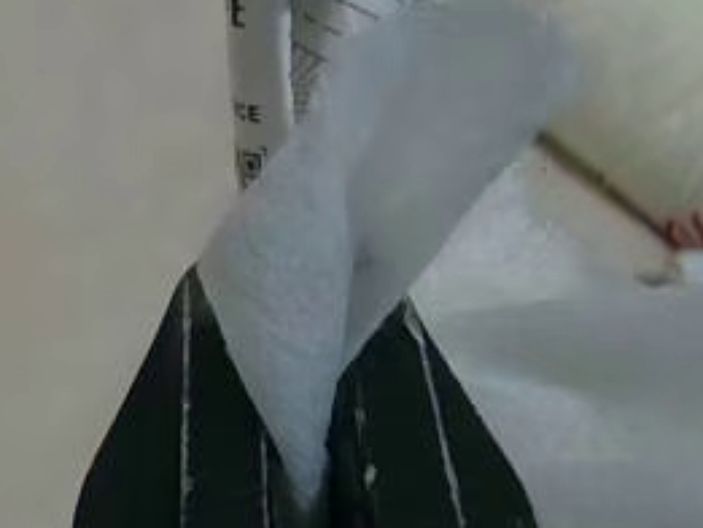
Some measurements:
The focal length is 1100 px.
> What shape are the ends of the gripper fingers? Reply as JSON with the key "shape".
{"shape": "pointed"}
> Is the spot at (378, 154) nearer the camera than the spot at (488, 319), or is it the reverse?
spot at (378, 154)
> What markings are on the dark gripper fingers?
thin pale lines
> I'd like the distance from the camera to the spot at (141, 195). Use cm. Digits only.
42
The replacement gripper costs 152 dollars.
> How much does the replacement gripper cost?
The replacement gripper costs 152 dollars.
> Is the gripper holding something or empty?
holding something
